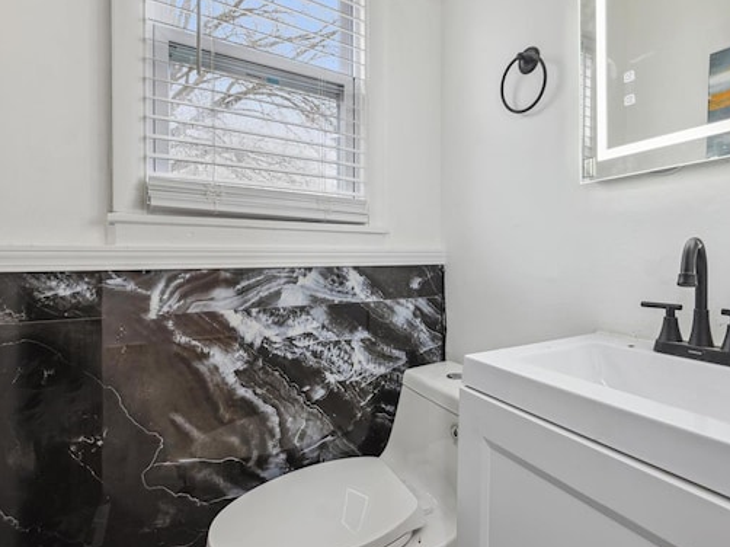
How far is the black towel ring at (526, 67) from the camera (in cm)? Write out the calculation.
Opposite edges: (537, 47), (511, 113)
Real size ≈ 20.7 cm
Size in pixels = √((537 - 511)² + (113 - 47)²) = 71 px
Focal length ≈ 400 px
Distance from the camera = focal length · real size / size in pixels = 400 · 20.7 / 71 = 116.6 cm
